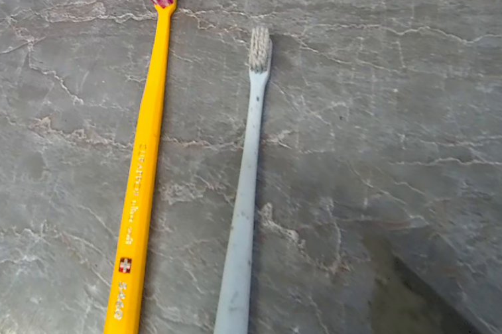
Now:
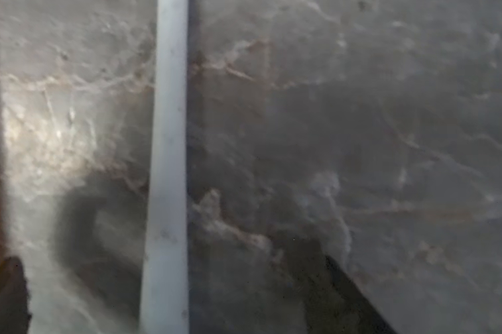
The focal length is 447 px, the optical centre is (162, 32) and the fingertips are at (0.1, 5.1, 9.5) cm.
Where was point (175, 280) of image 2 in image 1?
[246, 241]
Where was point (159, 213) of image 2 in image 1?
[240, 206]
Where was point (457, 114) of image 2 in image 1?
[390, 171]
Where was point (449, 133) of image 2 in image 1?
[387, 180]
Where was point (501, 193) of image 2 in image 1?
[416, 214]
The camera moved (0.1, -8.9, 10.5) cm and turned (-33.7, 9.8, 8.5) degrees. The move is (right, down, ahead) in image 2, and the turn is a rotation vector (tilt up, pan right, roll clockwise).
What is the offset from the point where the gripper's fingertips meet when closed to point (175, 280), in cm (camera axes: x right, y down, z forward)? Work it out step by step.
Match in image 1: (246, 241)
Lens distortion: small
Corrected for the turn = (246, 241) rotated by (33.7, -9.8, -8.5) degrees = (171, -44)
Parallax in y = -44 - 280 = -324 px
Pixels from centre = -44 - 32 = -76 px
Depth = (focal length * move down - pixels from centre * move ahead) / parallax = (447 * (-8.9) - (-76) * 10.5) / (-324) = (-3978.3 - (-798)) / (-324) = -3180.3 / (-324) = 9.8 cm
Right of the camera: about 0.3 cm
Down from the camera: about 5.1 cm
Offset = (right, down, depth) - fingertips = (0.3, 5.1, 9.8) - (0.1, 5.1, 9.5) = (0.2, 0.0, 0.3) cm
Is that point where the fingertips would close? yes
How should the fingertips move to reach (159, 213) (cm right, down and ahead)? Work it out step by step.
Match in image 1: (240, 206)
Lens distortion: small
Corrected for the turn = (240, 206) rotated by (33.7, -9.8, -8.5) degrees = (163, -74)
Parallax in y = -74 - 213 = -287 px
Pixels from centre = -74 - 32 = -106 px
Depth = (focal length * move down - pixels from centre * move ahead) / parallax = (447 * (-8.9) - (-106) * 10.5) / (-287) = (-3978.3 - (-1113)) / (-287) = -2865.3 / (-287) = 10.0 cm
Right of the camera: about -0.1 cm
Down from the camera: about 3.8 cm
Offset = (right, down, depth) - fingertips = (-0.1, 3.8, 10.0) - (0.1, 5.1, 9.5) = (-0.2, -1.3, 0.5) cm
Is that point where the fingertips would close? maybe
